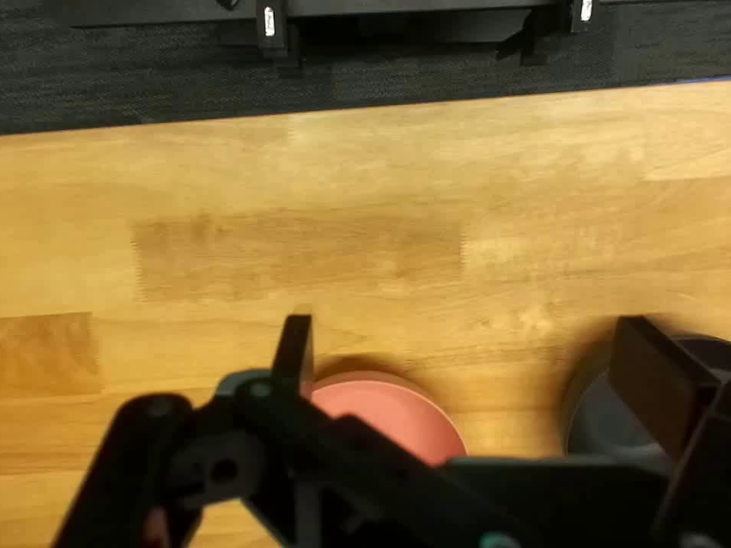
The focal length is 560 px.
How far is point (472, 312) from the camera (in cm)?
47.2
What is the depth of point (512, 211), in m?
0.450
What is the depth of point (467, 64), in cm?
115.0
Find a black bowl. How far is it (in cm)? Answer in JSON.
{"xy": [601, 429], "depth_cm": 49.3}
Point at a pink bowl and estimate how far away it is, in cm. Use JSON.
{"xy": [393, 414], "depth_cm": 49.5}
